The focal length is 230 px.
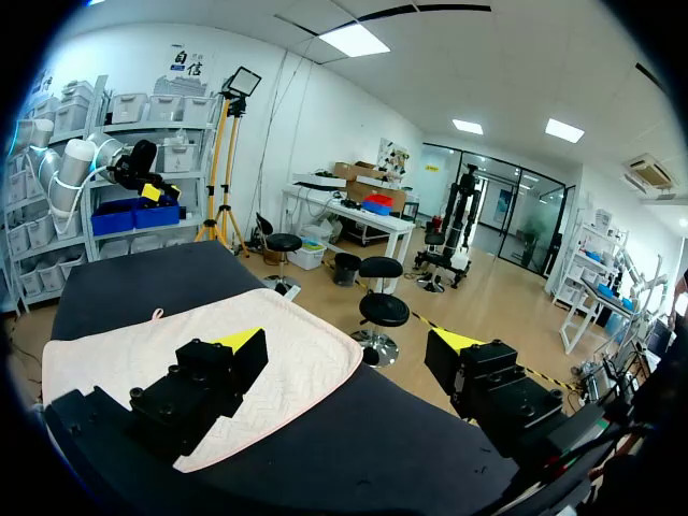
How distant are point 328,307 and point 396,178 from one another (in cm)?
344.6

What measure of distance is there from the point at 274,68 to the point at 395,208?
2.492 metres

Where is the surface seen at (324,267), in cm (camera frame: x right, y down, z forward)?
(-27.4, 13.1, 246.2)

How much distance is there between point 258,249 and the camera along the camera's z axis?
2512mm

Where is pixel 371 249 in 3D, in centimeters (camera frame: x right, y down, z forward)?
(31.6, -7.3, 322.0)

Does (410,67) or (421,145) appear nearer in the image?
(410,67)

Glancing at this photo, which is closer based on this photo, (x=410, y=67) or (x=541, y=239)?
(x=410, y=67)

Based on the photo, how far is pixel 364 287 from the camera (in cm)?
222.1

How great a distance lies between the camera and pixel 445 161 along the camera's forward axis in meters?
4.623

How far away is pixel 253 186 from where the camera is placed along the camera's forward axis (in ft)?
7.631

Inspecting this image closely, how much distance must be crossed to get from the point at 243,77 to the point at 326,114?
190.1cm

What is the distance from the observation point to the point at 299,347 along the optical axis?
428mm

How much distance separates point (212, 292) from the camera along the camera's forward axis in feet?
1.733

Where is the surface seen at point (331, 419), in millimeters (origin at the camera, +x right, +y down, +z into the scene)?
(-28, 261, 290)

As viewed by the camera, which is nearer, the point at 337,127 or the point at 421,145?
the point at 337,127

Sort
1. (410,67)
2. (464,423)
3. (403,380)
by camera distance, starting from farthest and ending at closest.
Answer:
(410,67) > (403,380) > (464,423)

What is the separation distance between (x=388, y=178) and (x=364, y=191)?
0.537 metres

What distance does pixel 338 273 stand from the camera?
2.149 meters

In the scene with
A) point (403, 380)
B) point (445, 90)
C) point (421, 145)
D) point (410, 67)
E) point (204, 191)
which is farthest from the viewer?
point (421, 145)

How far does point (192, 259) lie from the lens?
662 millimetres

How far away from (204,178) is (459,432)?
2.258 meters

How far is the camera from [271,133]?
221.0 centimetres

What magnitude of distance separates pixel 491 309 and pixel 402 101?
3471 mm
